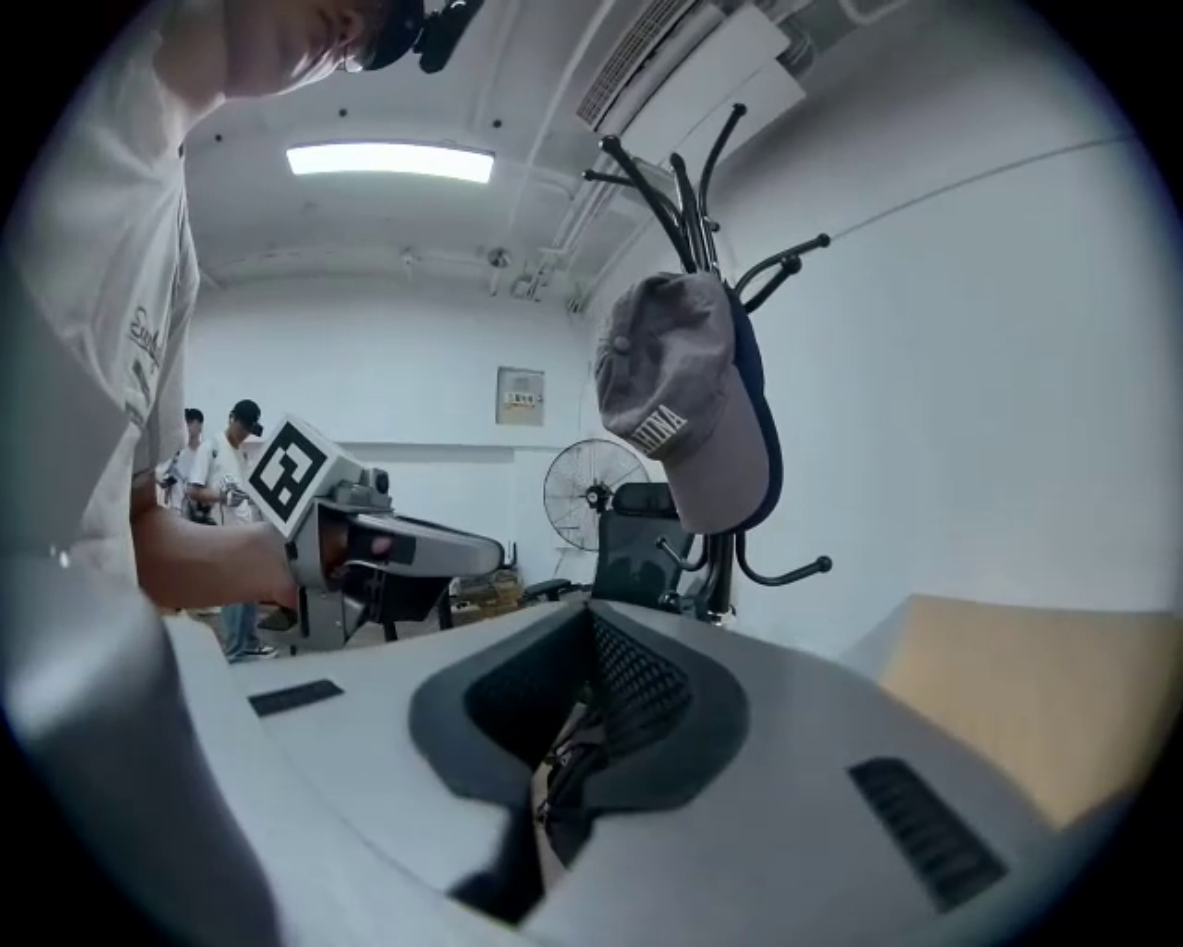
The grey cap at 671,393 width (centimetres)? Round it. Spell it out. -> thirteen centimetres
Is the grey cap at 671,393 nearer to the camera than the black rack hook at 823,563, or the other way round? -> the grey cap
How far away from the viewer does the black coat rack at 688,222 sit (centimetres)? Round it. Spell it out. -> thirty-three centimetres
